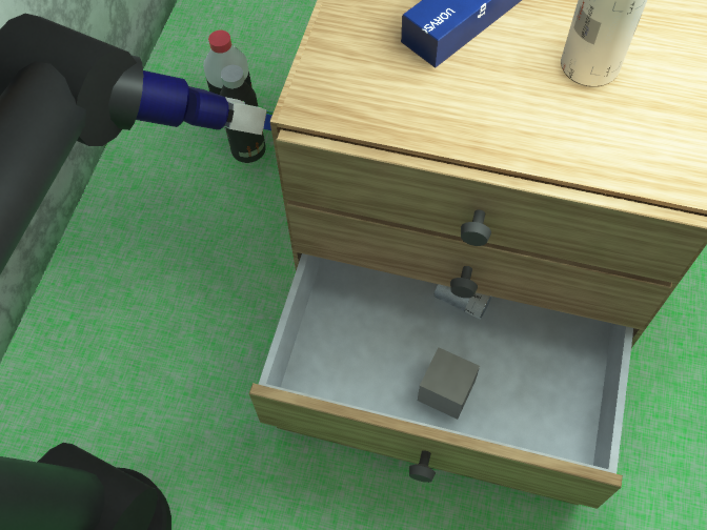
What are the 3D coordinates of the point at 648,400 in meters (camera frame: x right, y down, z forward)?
(0.375, 0.172, 1.057)

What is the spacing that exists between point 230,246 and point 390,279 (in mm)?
274

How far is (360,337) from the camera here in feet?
3.214

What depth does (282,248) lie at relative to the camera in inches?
46.11

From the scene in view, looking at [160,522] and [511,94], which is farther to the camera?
[160,522]

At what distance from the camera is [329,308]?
3.274 feet

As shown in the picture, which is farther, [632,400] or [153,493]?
[632,400]

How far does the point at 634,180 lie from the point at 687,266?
118 millimetres

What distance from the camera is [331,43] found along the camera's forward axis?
2.541 ft

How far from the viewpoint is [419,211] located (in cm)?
77.6

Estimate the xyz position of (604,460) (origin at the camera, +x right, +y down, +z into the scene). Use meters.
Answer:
(0.257, 0.200, 0.852)

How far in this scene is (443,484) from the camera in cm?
101.2

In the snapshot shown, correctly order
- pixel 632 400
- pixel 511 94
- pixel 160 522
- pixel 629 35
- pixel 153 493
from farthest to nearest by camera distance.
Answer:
pixel 632 400, pixel 160 522, pixel 153 493, pixel 511 94, pixel 629 35

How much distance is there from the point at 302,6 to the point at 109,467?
0.839 metres

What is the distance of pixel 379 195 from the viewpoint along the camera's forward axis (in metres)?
0.768

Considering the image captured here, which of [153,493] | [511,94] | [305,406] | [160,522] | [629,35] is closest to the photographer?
[629,35]

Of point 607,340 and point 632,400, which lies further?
point 632,400

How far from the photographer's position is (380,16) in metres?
0.789

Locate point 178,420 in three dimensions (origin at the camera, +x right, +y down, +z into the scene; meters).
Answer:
(-0.223, 0.197, 1.056)

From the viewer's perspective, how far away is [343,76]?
756 millimetres

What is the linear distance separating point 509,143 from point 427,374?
0.297 metres

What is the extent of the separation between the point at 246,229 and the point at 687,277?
616 mm

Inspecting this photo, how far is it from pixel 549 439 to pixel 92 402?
1.885 ft
